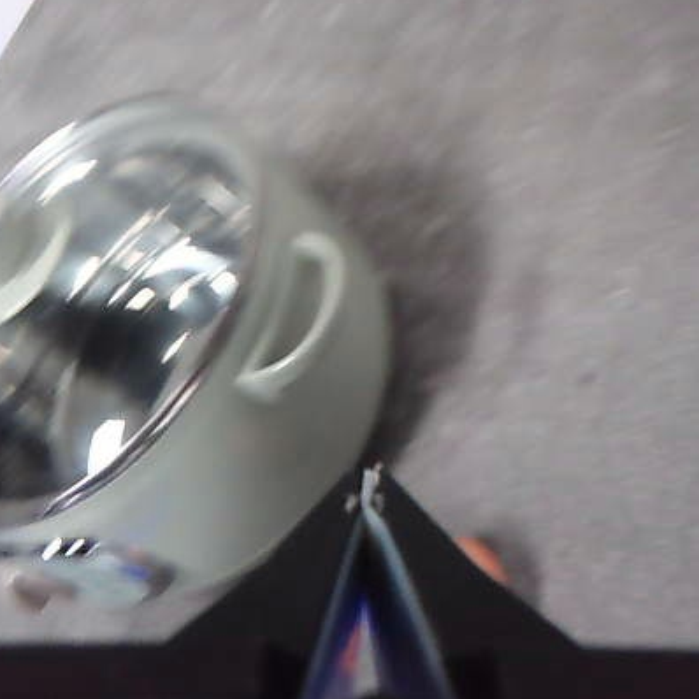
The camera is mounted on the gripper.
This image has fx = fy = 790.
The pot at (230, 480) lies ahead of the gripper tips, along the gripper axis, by 0.183 m.
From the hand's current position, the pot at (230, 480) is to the left.
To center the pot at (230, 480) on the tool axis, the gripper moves 0.058 m to the left and 0.109 m down.
